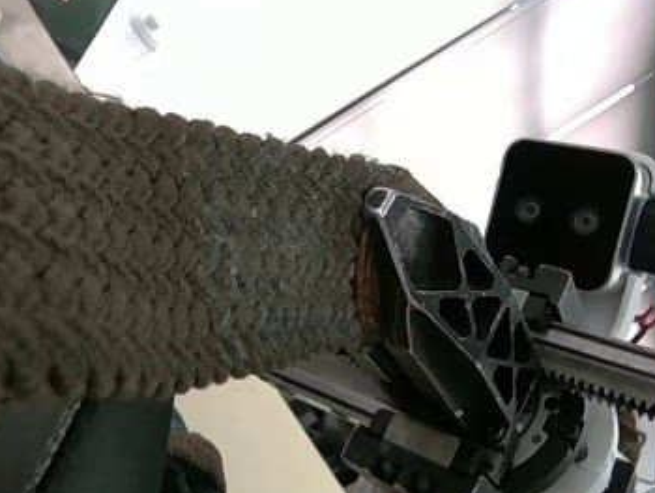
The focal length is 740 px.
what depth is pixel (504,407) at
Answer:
About 143 mm from the camera.
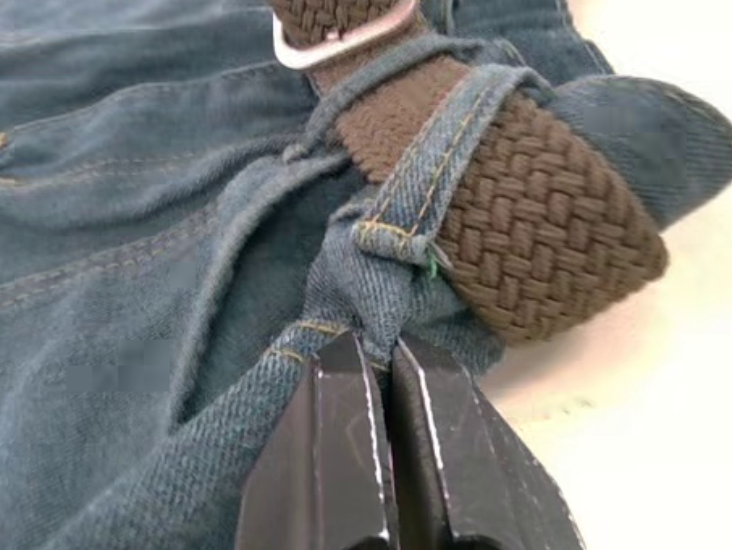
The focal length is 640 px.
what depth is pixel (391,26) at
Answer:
About 153 mm from the camera.
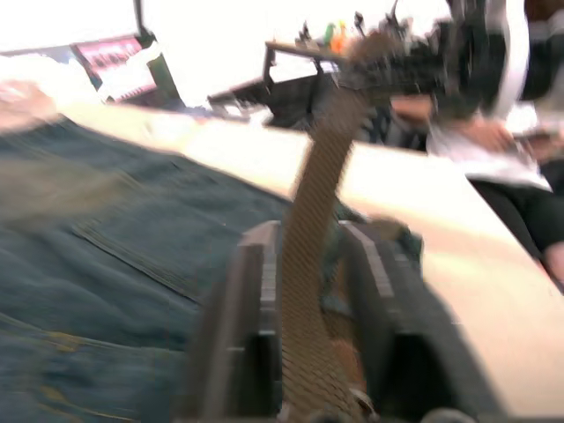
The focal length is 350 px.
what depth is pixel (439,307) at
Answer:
About 65 mm from the camera.
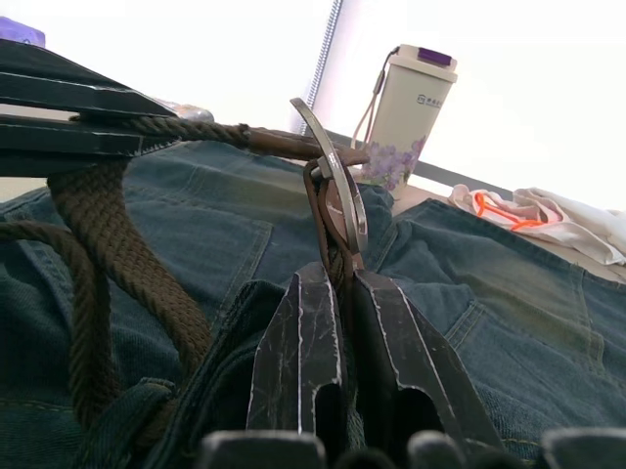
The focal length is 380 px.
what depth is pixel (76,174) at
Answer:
About 108 mm from the camera.
